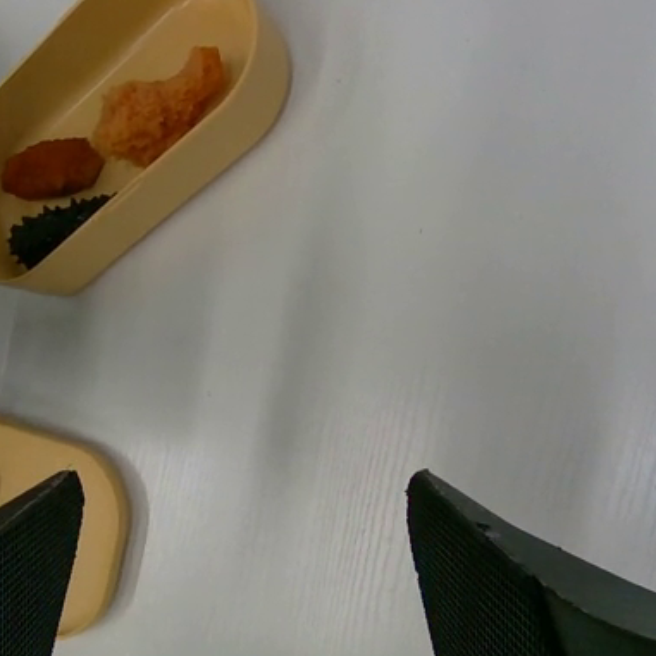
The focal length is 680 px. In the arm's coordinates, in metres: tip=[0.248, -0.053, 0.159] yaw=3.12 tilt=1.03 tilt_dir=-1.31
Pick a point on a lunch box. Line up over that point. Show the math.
Lunch box: at (179, 185)
Going straight down, the gripper lands at: (395, 477)
Gap right in the image ≈ -0.094 m
Gap up in the image ≈ 0.135 m
Image right, in the arm's axes = (cos(yaw), sin(yaw)) = (cos(3.12), sin(3.12)) = (-1.000, 0.022)
Image up, in the arm's axes = (-sin(yaw), cos(yaw)) = (-0.022, -1.000)
Move = gap right · image right + gap up · image up = -0.094 · (-1.000, 0.022) + 0.135 · (-0.022, -1.000) = (0.091, -0.137) m
Goal = tip + move = (0.248, -0.053) + (0.091, -0.137) = (0.339, -0.190) m
Distance to move = √(0.091² + (-0.137)²) = 0.164 m
Already lined up (within 0.02 m)? 0.164 ≥ 0.02, so no
